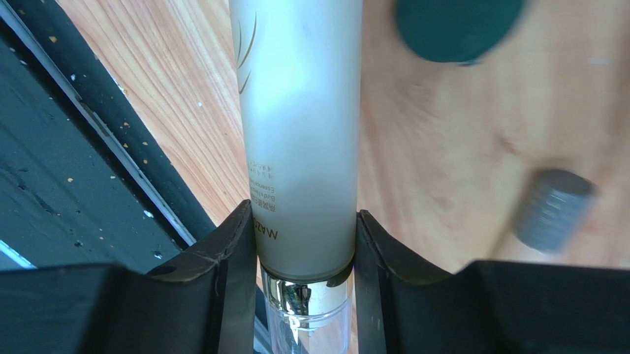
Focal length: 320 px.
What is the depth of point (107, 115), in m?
0.196
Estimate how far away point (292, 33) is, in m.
0.088
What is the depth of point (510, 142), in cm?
19.4
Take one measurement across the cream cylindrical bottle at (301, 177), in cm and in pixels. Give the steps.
Real span ≈ 3.9 cm
Opposite edges: (248, 177), (357, 177)
Span in pixels = 357 - 248 = 109 px
